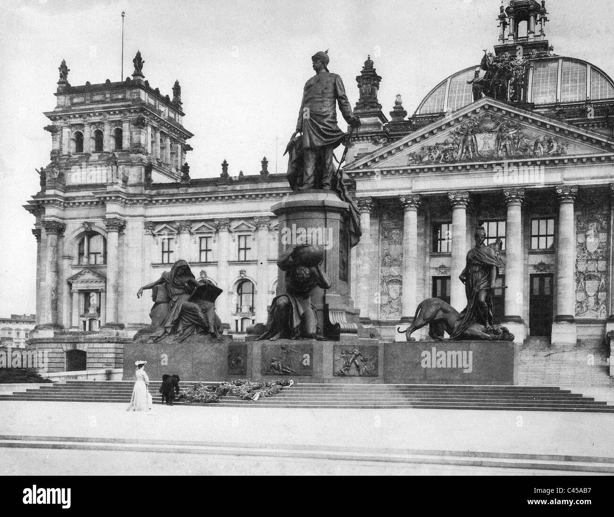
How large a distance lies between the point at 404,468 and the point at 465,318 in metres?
10.9

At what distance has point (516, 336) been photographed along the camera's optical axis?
5422cm

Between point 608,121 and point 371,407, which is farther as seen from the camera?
point 608,121

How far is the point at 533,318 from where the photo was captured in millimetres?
58718

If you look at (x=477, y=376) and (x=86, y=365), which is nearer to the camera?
(x=477, y=376)

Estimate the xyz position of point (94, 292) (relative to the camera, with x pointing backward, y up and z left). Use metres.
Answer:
(-70.69, -2.78, 17.49)

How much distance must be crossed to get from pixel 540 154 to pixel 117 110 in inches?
1396

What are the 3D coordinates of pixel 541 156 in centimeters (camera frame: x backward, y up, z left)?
(-5531, 656, -1506)

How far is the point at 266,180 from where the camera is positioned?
68.4m

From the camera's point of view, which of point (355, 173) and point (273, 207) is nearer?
point (273, 207)

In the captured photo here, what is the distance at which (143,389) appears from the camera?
61.9 ft

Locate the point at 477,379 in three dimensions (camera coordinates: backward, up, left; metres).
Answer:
(-21.45, -3.02, -4.26)

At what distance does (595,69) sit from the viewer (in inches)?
2695

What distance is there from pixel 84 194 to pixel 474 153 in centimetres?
3295

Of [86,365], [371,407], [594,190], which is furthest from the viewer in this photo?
[86,365]

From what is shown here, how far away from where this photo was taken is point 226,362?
2178cm

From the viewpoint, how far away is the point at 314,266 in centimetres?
2034

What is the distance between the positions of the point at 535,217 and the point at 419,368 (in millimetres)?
40008

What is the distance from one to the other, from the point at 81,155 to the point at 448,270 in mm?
32881

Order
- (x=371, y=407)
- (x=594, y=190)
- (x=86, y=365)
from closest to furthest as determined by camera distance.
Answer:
(x=371, y=407), (x=594, y=190), (x=86, y=365)

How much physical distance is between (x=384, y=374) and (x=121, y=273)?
51.0 metres

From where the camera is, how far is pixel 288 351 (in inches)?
803

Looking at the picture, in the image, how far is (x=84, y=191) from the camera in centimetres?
7150
